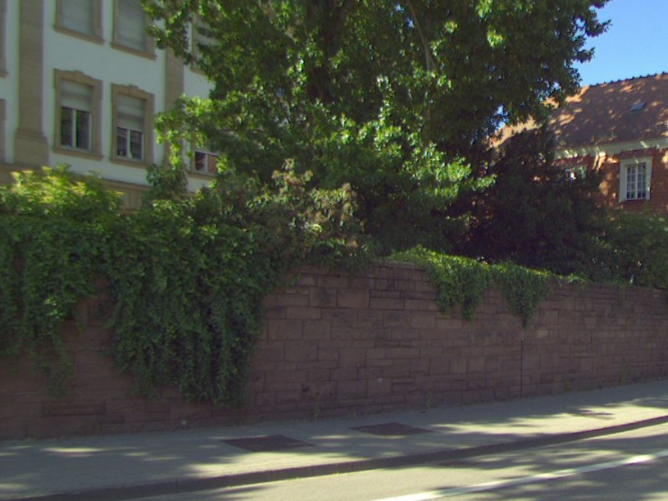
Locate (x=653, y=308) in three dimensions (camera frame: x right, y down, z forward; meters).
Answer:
(8.17, 1.39, 19.88)

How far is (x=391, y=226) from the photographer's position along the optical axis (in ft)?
54.6

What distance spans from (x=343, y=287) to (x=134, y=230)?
10.7 feet

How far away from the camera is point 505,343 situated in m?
15.1

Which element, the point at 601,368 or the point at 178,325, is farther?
the point at 601,368

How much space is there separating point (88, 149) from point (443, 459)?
27.0 meters

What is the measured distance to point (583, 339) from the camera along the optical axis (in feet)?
56.7

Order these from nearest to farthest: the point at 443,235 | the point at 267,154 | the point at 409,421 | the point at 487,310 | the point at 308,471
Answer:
the point at 308,471 → the point at 409,421 → the point at 487,310 → the point at 267,154 → the point at 443,235

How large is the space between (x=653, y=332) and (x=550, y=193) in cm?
435

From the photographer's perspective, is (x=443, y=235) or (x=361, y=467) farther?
(x=443, y=235)

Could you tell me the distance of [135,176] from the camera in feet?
114

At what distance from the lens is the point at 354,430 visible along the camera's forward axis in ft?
36.2

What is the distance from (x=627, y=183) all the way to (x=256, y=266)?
68.9ft

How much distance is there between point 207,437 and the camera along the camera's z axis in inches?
405

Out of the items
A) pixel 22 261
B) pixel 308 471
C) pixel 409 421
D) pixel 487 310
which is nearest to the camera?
pixel 308 471

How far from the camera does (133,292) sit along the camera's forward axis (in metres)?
10.6

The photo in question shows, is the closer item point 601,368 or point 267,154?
point 267,154

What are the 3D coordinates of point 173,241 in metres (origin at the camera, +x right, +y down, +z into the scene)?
(-2.01, -0.09, 10.96)

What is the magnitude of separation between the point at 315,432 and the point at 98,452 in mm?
2730

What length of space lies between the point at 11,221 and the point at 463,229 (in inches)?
375

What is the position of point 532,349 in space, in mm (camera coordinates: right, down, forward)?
(3963, 1895, 15829)

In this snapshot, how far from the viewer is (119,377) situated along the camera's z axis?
10713mm

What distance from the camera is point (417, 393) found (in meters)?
13.5
